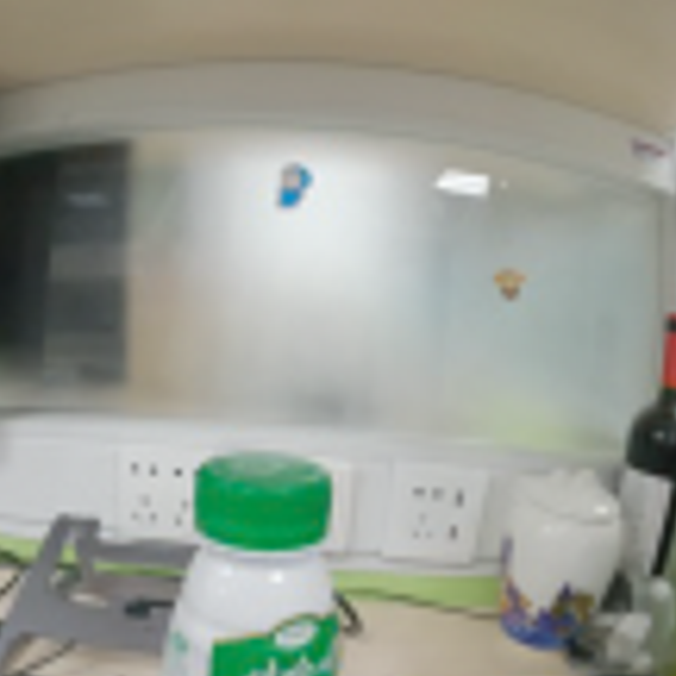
### how far away is the wall socket strip at (140, 478) from the dark bottle at (672, 441)
Report lengths in metres. Roughly is fine.
0.46

### i need the depth for pixel (578, 422)
Report lengths in metres. Roughly is fine.
0.49

### Range to the wall socket strip at (140, 478)? Report lengths in metres. Roughly is fine.
0.43

### Now find how far pixel (128, 78) is from pixel (528, 190). Report lengths in metres. Roughly is fine.
0.37

### Is it the dark bottle at (672, 441) or pixel (178, 153) that's farther from the camera?
pixel (178, 153)

### Depth reading at pixel (253, 53)? Report lengths in metres. Roughly is fine.
0.42

### How much distance separates the camera from pixel (28, 197)? Report lengths in metres. Roughly is fine.
0.46

